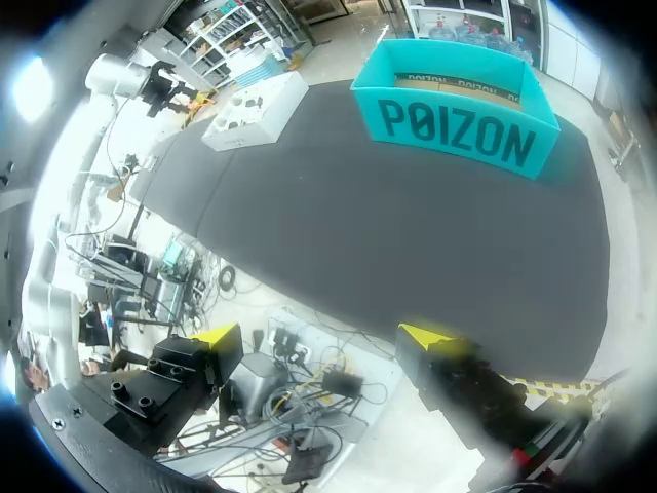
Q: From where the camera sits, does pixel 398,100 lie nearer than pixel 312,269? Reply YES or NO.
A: YES
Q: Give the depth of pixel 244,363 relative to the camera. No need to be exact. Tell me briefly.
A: About 982 mm.
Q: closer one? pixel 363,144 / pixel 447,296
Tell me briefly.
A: Pixel 447,296, it seems.
